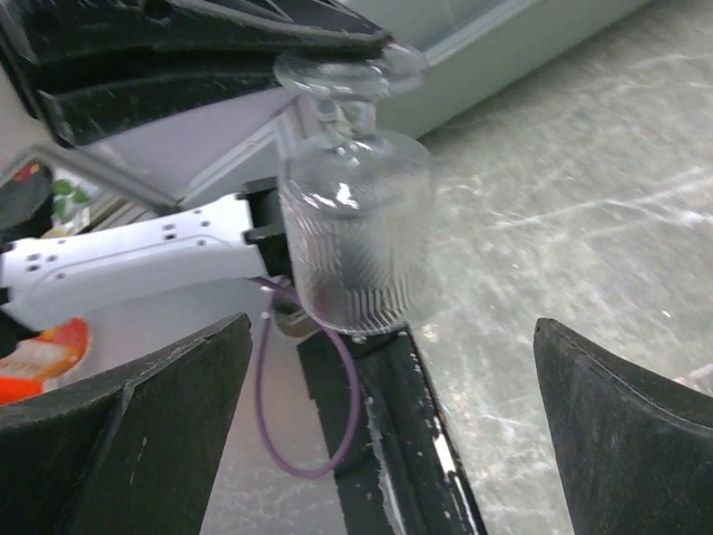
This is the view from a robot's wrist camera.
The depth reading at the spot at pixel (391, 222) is 19.7 cm.
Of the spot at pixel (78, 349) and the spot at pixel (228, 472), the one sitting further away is the spot at pixel (78, 349).
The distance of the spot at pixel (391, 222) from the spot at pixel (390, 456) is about 31.1 cm.
